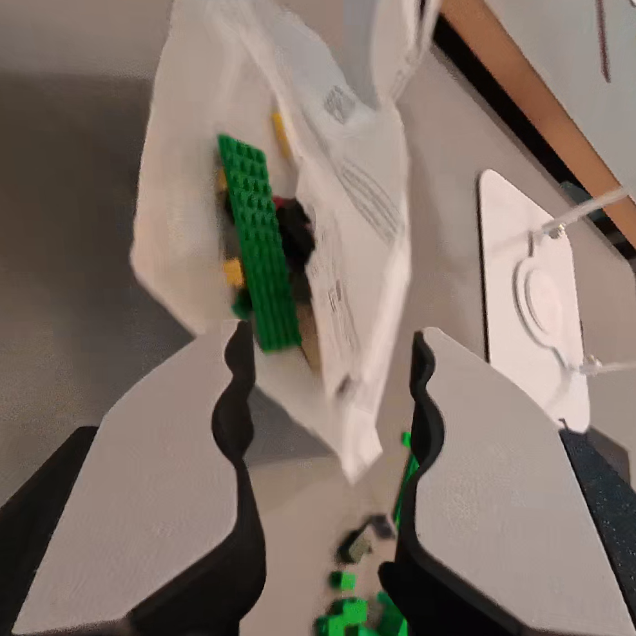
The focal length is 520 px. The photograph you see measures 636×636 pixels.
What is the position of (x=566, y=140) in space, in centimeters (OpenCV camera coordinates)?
(25.8, -17.7, 55.0)

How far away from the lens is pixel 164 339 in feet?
0.780

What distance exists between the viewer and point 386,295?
18.7cm

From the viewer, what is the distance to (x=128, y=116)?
0.852ft

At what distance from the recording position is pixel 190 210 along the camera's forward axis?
16.5cm

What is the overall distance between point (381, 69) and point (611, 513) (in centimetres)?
14.1

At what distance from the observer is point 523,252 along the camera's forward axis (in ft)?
1.590

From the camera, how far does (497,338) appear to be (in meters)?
0.416

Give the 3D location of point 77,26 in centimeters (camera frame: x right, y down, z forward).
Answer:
(-10.9, -13.0, 25.6)

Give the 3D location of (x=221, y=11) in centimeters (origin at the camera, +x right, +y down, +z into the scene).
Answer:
(-2.7, -8.8, 16.3)

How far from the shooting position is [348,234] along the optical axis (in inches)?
6.28

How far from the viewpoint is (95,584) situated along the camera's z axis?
6.4 cm

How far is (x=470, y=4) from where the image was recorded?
454mm
